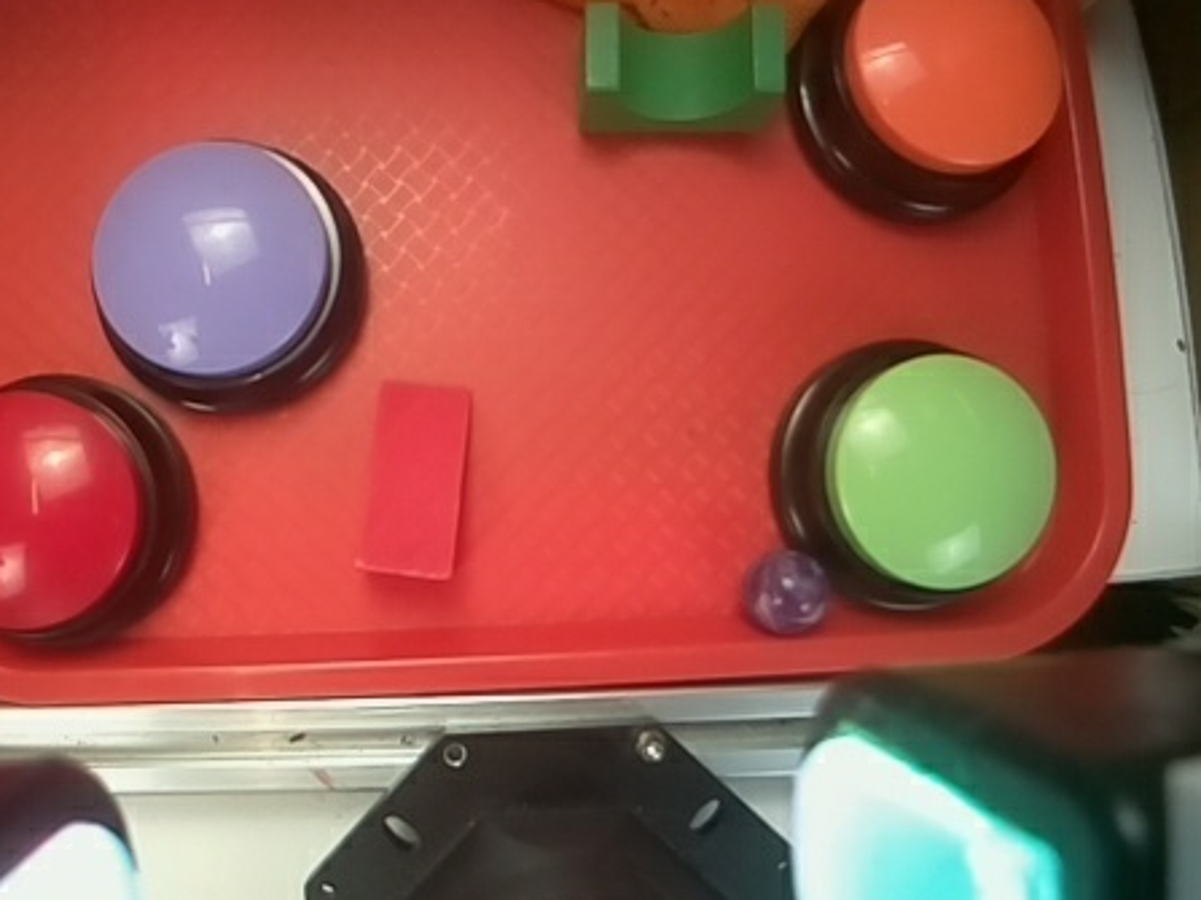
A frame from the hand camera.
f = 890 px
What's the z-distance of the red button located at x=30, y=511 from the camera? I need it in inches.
9.9
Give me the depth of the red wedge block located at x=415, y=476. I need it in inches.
10.8
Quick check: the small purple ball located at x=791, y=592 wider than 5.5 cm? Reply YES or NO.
NO.
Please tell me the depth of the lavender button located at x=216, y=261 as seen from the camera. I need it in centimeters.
25.3
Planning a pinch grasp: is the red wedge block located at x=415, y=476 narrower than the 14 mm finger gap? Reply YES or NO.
NO.
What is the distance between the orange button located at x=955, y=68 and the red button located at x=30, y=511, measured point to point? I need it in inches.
12.2
